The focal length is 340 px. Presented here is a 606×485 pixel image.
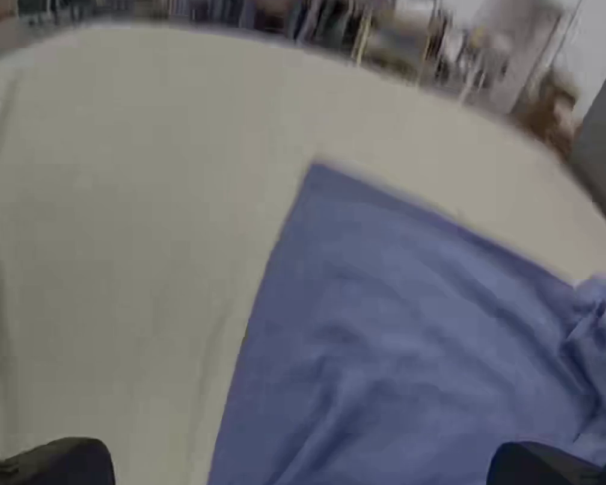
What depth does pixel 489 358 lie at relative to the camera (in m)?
0.368

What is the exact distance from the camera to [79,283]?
0.959 feet

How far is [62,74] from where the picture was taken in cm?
74.9

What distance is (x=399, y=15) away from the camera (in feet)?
7.434

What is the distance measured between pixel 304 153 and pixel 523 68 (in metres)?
6.675

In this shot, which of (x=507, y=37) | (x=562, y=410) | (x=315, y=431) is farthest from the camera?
(x=507, y=37)

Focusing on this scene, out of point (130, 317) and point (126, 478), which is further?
point (130, 317)

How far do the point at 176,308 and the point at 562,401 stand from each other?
0.509m

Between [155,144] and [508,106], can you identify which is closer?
[155,144]

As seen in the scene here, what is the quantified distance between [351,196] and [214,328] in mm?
332

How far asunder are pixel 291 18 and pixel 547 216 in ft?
8.748

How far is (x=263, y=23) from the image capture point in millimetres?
2610

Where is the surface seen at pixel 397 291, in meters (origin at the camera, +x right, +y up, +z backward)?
(0.116, -0.059, -0.409)

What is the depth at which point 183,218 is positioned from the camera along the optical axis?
40.3 cm

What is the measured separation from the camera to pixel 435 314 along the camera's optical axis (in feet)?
1.302

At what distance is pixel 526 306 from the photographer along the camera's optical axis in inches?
17.98

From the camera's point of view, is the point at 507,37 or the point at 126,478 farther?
the point at 507,37

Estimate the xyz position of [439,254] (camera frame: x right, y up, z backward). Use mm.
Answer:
(208, -15, -494)

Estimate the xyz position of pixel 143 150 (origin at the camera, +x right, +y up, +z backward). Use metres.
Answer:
(-0.256, 0.154, -0.506)

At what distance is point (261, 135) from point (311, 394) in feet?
1.658

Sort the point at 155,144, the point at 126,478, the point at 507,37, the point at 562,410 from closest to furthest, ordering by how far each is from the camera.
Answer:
the point at 126,478
the point at 562,410
the point at 155,144
the point at 507,37

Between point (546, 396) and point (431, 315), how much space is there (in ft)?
0.686

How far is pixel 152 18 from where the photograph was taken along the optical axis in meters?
3.332
